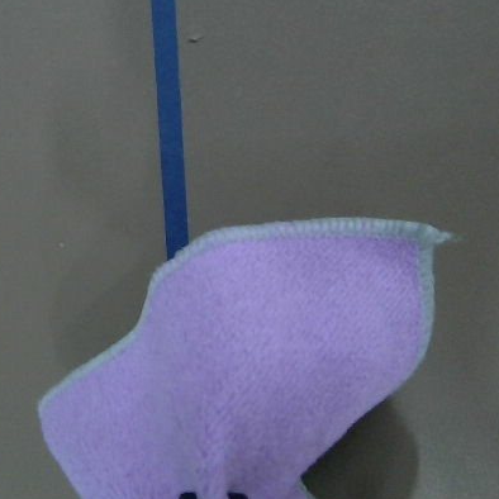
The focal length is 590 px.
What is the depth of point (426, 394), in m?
0.231
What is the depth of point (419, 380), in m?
0.230
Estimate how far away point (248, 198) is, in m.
0.237
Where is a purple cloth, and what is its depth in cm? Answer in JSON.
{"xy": [277, 329], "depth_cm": 18.2}
